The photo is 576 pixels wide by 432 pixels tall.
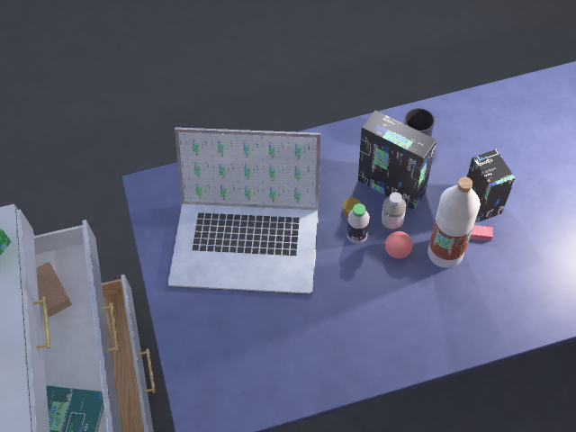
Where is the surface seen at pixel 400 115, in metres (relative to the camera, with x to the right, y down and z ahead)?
(0.313, -0.280, 2.132)

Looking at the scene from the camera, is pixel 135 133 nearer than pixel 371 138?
No

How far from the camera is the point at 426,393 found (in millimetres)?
2527

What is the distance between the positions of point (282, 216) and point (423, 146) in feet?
1.34

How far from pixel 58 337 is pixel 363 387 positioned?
3.276 ft

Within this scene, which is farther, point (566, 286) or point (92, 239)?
point (92, 239)

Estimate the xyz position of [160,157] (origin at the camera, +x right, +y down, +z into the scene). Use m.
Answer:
(-0.513, -0.237, 3.073)

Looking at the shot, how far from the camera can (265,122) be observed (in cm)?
314.3

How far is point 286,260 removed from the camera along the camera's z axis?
1.90 meters

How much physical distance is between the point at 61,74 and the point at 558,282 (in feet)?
7.68

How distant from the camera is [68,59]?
336.9 cm

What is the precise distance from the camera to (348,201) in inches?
77.32

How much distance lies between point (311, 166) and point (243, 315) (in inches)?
15.83

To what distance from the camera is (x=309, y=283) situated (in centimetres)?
186.0

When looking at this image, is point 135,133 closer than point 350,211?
No

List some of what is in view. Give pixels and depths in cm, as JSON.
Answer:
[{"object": "bottle", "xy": [357, 224], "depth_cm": 185.0}, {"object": "laptop", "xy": [247, 211], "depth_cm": 197.4}]

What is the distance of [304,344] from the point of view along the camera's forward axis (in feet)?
5.88

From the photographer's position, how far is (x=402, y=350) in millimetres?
1774
